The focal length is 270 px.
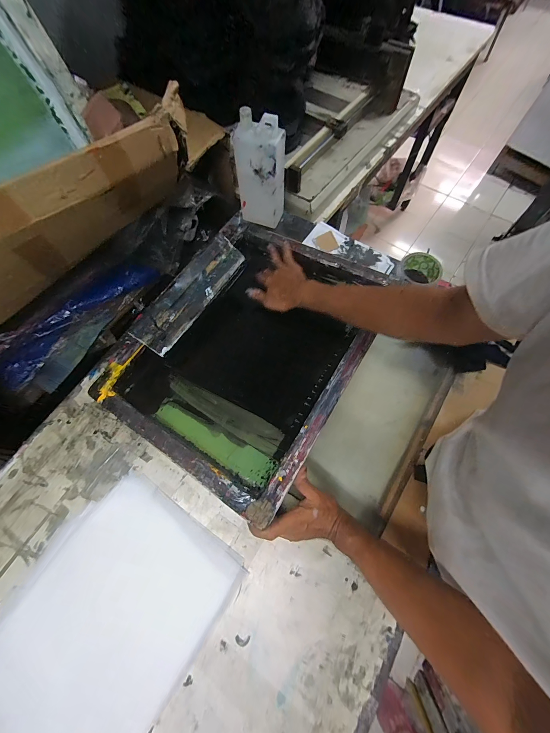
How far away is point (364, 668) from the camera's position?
0.39 metres

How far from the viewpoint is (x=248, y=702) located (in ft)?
1.26

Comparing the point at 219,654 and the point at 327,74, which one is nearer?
the point at 219,654

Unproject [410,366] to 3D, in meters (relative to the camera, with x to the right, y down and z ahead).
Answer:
(0.291, 0.000, 0.580)

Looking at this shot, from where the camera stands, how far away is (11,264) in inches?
16.12

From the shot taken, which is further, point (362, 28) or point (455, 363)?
point (362, 28)

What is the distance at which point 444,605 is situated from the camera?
0.29 meters

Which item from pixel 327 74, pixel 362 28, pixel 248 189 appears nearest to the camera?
pixel 248 189

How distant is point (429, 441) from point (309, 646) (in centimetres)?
37.7

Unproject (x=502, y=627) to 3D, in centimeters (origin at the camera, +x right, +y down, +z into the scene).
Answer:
(17.8, 20.5, 21.3)

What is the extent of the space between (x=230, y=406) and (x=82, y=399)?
0.987 ft

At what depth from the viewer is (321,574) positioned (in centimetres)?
43.5

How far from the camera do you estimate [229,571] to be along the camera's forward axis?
44.1cm

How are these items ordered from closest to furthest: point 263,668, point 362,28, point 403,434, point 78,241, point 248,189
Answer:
1. point 263,668
2. point 78,241
3. point 403,434
4. point 248,189
5. point 362,28

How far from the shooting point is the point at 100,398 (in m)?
0.49

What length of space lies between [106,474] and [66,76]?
25.77 inches

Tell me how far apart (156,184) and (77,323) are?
0.47 m

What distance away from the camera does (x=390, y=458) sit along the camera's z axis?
0.52 m

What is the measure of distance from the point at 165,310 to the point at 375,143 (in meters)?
0.85

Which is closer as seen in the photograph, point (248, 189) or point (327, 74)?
point (248, 189)

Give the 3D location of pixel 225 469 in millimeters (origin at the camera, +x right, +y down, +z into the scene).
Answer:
(-81, 170, 447)

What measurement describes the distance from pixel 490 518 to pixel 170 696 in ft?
1.64

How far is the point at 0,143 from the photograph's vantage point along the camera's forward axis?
0.44 meters
